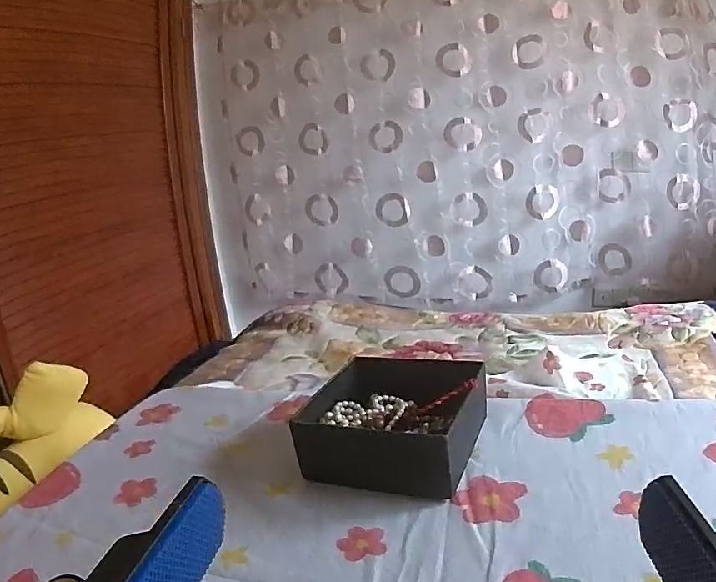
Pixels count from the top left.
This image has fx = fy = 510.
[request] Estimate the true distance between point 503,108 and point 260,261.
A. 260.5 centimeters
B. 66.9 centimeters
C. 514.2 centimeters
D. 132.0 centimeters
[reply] D. 132.0 centimeters
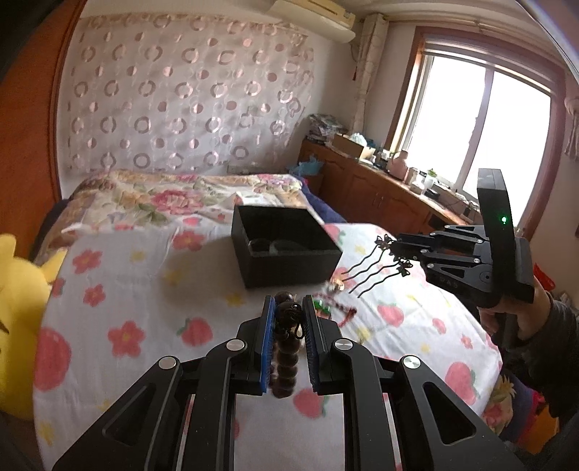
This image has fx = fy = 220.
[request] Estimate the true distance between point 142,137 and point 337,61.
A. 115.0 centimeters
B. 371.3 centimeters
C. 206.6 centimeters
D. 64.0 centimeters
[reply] C. 206.6 centimeters
